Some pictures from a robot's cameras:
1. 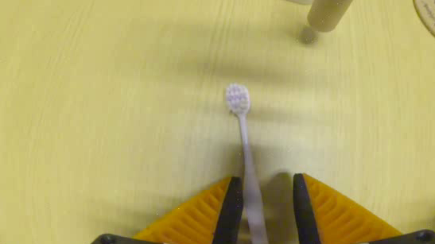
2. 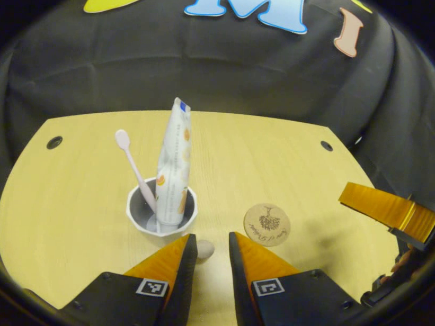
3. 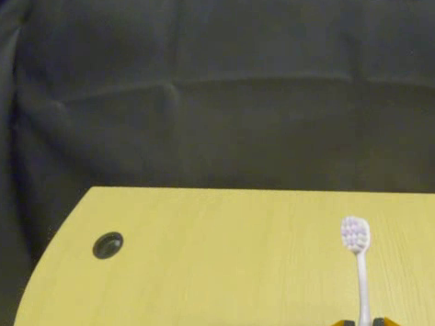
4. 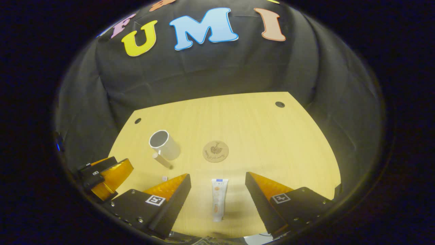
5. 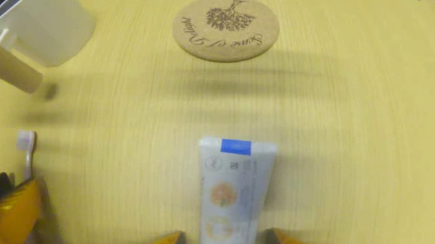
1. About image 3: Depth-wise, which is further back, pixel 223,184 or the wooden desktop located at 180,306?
Pixel 223,184
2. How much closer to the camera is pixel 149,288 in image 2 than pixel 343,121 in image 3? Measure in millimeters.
409 mm
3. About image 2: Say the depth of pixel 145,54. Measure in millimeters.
414 mm
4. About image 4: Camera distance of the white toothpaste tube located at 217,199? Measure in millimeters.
248 mm
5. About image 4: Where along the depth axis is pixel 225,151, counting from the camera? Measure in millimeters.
384 mm
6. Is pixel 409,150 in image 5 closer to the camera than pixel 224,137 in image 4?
Yes
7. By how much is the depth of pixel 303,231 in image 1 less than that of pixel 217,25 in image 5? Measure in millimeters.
80 mm
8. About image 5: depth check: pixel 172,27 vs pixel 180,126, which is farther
Pixel 172,27
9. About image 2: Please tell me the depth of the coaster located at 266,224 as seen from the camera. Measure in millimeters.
285 mm
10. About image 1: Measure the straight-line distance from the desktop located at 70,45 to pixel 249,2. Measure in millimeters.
171 mm
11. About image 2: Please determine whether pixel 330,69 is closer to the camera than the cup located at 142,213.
No
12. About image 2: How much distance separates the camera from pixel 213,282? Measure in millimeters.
198 mm
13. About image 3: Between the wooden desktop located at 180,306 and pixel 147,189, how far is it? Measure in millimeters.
302 mm
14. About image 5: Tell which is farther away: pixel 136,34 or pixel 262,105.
Pixel 136,34
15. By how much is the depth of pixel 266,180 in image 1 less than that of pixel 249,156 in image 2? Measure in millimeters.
253 mm
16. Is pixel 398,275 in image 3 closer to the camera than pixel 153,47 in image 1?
No
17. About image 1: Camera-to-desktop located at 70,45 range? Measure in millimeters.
198 mm
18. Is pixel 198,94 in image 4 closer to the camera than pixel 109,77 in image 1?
No
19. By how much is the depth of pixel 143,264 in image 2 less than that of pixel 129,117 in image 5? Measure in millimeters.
76 mm
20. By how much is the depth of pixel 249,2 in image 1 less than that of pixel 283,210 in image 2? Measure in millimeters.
123 mm
